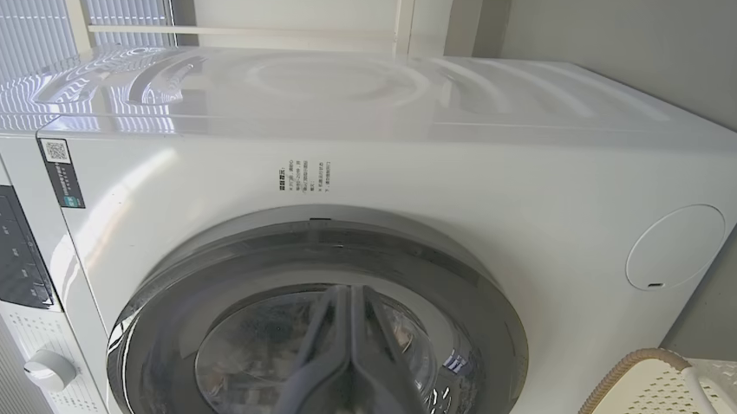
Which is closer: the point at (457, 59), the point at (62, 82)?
The point at (62, 82)

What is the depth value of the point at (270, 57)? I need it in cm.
Approximately 55.1 cm

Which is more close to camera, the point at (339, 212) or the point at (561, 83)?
The point at (339, 212)

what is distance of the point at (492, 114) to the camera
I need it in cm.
Approximately 40.1 cm

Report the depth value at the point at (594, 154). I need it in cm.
Approximately 36.7 cm

